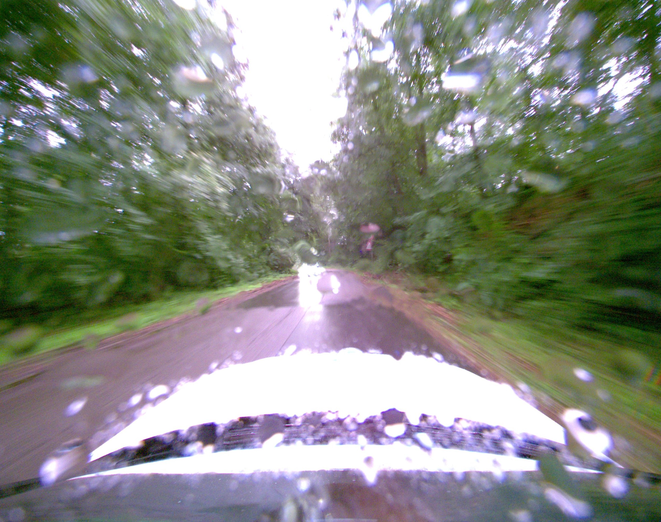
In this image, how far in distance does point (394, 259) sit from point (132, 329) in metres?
17.4

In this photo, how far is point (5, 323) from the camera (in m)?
6.75

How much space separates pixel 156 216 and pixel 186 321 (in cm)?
534

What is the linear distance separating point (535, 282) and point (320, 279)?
15.3 meters

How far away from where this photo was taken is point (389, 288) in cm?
1303

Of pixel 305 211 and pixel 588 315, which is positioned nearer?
pixel 588 315

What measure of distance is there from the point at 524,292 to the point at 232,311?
8.60 meters

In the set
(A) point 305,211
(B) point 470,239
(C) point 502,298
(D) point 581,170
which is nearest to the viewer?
(D) point 581,170

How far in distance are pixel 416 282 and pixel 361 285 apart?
3120 mm

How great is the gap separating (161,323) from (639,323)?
425 inches

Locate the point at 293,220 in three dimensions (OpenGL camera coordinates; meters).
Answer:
(-6.94, 6.45, -40.84)

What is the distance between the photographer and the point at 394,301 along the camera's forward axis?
8834mm

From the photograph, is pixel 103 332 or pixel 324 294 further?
pixel 324 294

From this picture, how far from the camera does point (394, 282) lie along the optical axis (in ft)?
55.2

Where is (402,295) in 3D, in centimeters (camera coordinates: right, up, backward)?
(286, -151, -1052)

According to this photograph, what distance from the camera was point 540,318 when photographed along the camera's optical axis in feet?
18.2

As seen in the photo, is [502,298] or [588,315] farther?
[502,298]

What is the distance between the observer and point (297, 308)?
26.7 ft

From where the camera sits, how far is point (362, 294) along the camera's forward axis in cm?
1131

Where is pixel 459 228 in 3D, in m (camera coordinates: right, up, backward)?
(6.40, 1.57, -12.68)

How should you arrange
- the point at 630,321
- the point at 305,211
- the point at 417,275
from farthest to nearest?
the point at 305,211, the point at 417,275, the point at 630,321

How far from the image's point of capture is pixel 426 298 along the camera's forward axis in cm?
1055

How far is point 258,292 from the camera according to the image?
42.4ft
